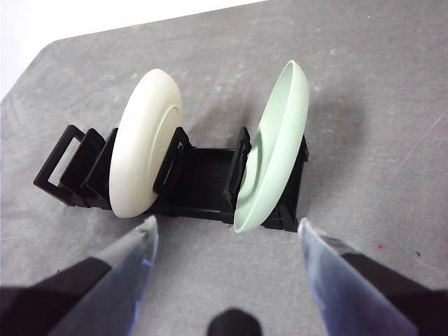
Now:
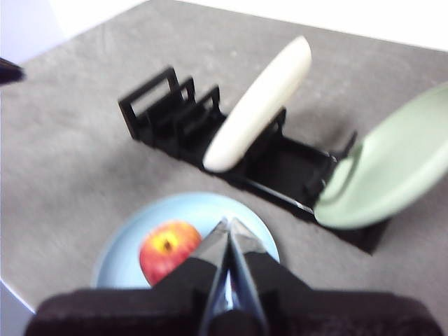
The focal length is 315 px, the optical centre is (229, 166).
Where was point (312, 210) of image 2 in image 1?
[233, 213]
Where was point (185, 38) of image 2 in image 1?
[86, 77]
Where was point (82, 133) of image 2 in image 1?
[24, 218]
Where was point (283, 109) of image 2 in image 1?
[178, 127]
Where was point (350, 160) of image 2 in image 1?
[256, 148]
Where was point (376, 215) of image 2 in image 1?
[257, 219]
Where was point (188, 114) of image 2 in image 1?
[98, 170]
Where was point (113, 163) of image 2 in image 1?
[58, 237]
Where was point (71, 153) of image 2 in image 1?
[20, 243]
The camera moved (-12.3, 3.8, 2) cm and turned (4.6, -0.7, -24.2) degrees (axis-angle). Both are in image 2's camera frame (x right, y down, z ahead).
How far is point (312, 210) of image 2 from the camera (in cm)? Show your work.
Same point in image 1: (233, 213)
Lens distortion: small
Without the rotation = (233, 213) rotated by (-4.6, 0.7, 24.2) degrees = (212, 237)
Parallax in x = 212 − 312 = -100 px
Pixels from centre = 212 − 229 = -17 px
Depth = (focal length × move right − pixels from centre × move ahead) / parallax = (315 × (-12.3) − (-17) × 2) / (-100) = (-3874.5 − (-34)) / (-100) = -3840.5 / (-100) = 38.4 cm
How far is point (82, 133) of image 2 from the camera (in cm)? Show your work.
Same point in image 1: (24, 218)
Lens distortion: small
Without the rotation = (24, 218) rotated by (-4.6, 0.7, 24.2) degrees = (20, 155)
Parallax in x = 20 − 82 = -62 px
Pixels from centre = 20 − 229 = -209 px
Depth = (focal length × move right − pixels from centre × move ahead) / parallax = (315 × (-12.3) − (-209) × 2) / (-62) = (-3874.5 − (-418)) / (-62) = -3456.5 / (-62) = 55.8 cm
